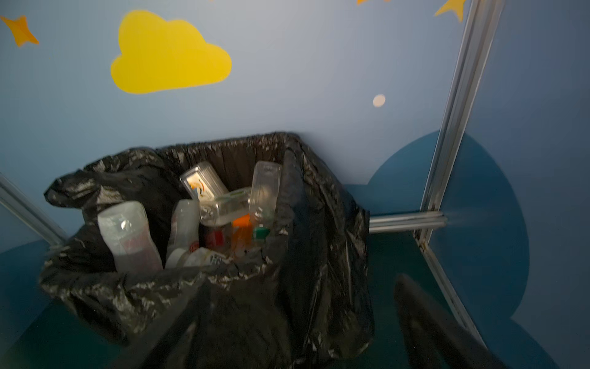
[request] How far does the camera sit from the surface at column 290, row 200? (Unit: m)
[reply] 0.290 m.
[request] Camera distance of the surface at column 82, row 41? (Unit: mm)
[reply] 393 mm.
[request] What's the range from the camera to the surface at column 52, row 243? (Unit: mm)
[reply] 666 mm.
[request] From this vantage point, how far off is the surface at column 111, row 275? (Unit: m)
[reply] 0.237 m.
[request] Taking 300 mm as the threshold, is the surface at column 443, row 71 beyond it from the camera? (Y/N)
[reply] Y.
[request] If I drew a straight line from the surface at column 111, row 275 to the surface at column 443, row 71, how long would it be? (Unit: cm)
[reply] 61.6 cm.
